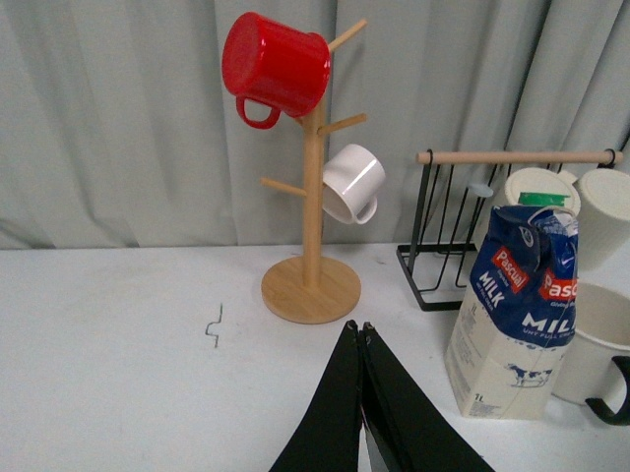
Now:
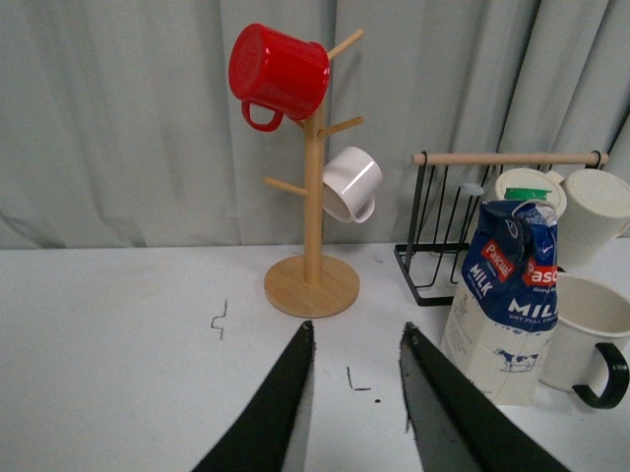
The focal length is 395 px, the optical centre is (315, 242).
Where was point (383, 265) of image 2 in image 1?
[385, 266]
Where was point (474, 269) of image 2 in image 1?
[484, 278]
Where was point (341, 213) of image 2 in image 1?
[341, 214]
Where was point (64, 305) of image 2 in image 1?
[52, 310]
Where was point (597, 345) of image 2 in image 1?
[613, 358]
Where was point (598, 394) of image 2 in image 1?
[615, 410]
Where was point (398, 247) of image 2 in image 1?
[400, 248]
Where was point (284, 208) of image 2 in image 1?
[283, 208]
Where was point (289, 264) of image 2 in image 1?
[288, 266]
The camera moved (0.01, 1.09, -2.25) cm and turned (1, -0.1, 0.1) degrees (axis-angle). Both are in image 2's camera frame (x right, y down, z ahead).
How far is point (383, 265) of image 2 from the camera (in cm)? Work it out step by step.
Same point in image 1: (385, 266)
Lens distortion: small
Corrected for the turn = (385, 266) rotated by (-1, 0.1, -0.1) degrees = (386, 273)
Parallax in y = 273 - 265 = 8 px, too small to triangulate
Estimated depth ≈ 57.3 cm
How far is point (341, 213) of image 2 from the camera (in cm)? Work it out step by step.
Same point in image 1: (341, 214)
Lens distortion: small
Corrected for the turn = (341, 214) rotated by (-1, 0.1, -0.1) degrees = (342, 221)
Parallax in y = 221 - 213 = 8 px, too small to triangulate
Estimated depth ≈ 48.8 cm
